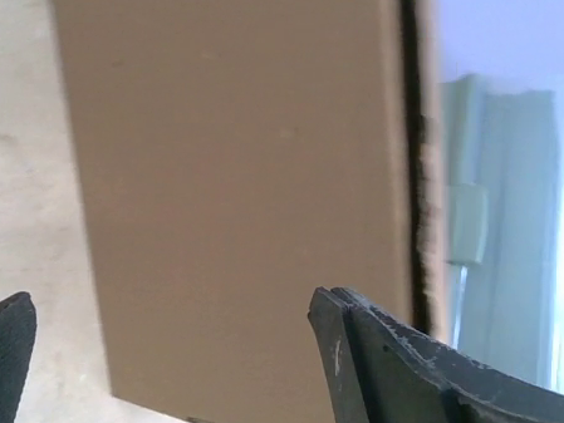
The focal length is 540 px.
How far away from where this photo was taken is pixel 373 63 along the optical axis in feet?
0.66

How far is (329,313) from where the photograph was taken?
15.4 centimetres

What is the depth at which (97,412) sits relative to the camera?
31.1 centimetres

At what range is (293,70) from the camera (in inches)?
8.52

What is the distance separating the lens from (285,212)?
0.762ft

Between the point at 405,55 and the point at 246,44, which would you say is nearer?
the point at 405,55

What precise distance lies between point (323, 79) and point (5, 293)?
18.5cm

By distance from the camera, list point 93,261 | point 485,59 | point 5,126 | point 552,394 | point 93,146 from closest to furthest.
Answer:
1. point 552,394
2. point 5,126
3. point 93,146
4. point 93,261
5. point 485,59

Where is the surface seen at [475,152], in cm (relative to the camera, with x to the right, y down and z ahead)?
(22.5, -7.0, 66.9)

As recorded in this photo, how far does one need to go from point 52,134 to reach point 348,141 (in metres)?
0.17

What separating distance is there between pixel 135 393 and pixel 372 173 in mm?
198

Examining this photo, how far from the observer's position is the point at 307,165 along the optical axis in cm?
22.2

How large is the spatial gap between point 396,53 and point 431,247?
0.07 metres

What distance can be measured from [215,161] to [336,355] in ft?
0.40

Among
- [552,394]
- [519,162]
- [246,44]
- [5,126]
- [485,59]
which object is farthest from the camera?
[485,59]

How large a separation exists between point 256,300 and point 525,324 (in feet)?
1.40

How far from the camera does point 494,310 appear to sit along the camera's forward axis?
0.60 metres

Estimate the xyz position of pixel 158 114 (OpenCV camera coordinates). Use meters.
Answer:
(-0.060, -0.047, 0.255)

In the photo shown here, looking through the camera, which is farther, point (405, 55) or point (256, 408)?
point (256, 408)

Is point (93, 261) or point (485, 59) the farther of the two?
point (485, 59)

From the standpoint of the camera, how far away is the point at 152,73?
0.25 m

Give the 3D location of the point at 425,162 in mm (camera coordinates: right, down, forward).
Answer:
(51, -18, 205)

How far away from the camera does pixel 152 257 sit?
0.28m
